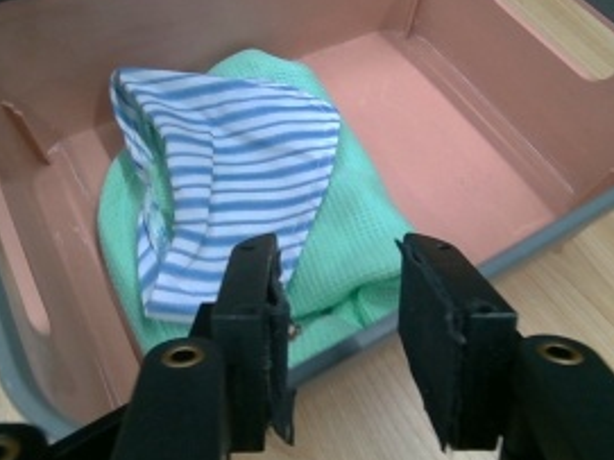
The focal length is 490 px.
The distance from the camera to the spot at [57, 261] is 0.220 m.
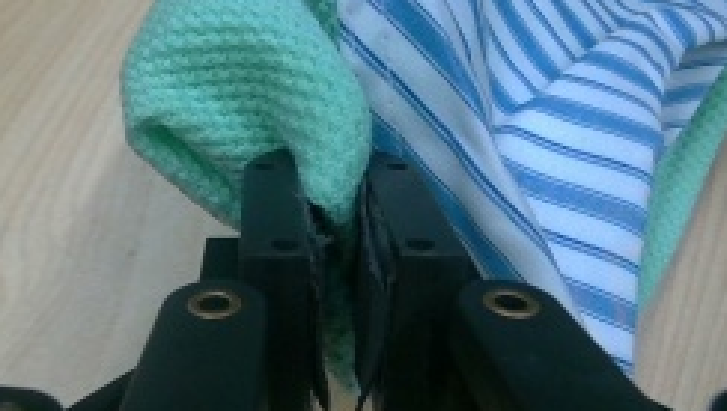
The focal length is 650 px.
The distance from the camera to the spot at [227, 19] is 0.098 m.
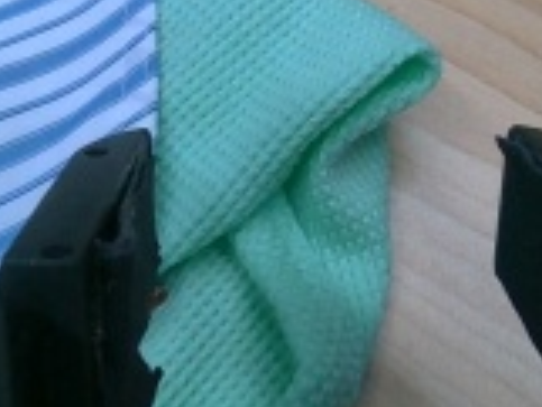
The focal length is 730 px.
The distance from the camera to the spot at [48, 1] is 0.148 m.
